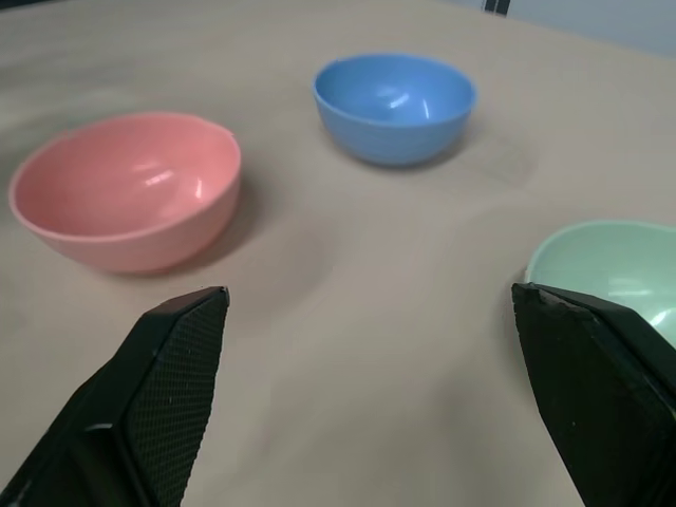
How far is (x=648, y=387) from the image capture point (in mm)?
59

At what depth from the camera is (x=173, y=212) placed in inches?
11.57

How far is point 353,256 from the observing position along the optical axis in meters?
0.276

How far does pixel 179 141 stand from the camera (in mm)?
294

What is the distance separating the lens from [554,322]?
3.18 inches

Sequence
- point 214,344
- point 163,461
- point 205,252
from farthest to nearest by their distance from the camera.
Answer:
point 205,252 > point 214,344 > point 163,461

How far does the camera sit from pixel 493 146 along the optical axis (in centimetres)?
37.3

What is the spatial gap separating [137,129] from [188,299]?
243mm

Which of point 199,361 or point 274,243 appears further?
point 274,243

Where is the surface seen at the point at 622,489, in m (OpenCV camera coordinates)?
(0.044, 0.036, 0.062)

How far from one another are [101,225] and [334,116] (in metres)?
0.172

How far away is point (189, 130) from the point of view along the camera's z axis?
28.7 cm

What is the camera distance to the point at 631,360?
0.063 metres

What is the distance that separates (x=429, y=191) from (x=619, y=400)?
27.7cm

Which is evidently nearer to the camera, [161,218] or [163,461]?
[163,461]

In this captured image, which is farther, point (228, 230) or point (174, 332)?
point (228, 230)

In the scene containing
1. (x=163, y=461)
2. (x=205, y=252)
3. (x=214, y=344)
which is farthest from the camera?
(x=205, y=252)

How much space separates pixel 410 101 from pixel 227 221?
217mm

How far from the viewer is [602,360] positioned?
0.066 m

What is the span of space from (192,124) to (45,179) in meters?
0.096

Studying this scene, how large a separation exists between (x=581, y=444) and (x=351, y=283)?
19.2 cm

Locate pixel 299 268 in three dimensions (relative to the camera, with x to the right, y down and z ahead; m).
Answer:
(-0.020, 0.010, 0.265)

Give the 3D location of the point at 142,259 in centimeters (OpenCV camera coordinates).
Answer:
(-10.2, 0.4, 22.3)
